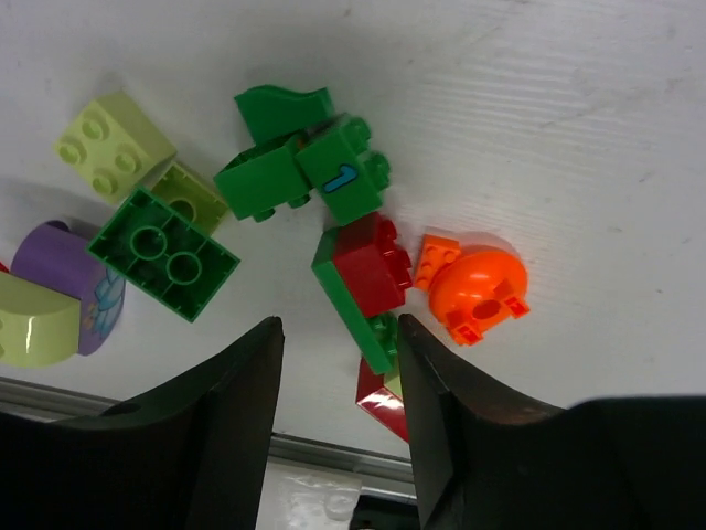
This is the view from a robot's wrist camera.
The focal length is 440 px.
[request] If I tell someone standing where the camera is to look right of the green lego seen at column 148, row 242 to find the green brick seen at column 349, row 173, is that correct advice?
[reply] yes
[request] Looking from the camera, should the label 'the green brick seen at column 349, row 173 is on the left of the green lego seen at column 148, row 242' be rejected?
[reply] yes
